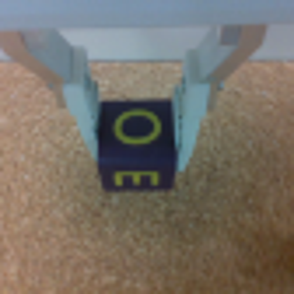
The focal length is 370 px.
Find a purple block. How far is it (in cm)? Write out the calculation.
Location: (138, 148)
Edge pixels: (99, 147), (173, 147)
Apparent size = 173 − 99 = 74 px
True size ≈ 3.5 cm
Distance from the camera = focal length × true size ÷ apparent size = 370 × 3.5 ÷ 74 = 17.5 cm
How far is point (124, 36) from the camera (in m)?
0.326
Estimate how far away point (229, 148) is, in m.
0.297
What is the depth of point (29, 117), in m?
0.305
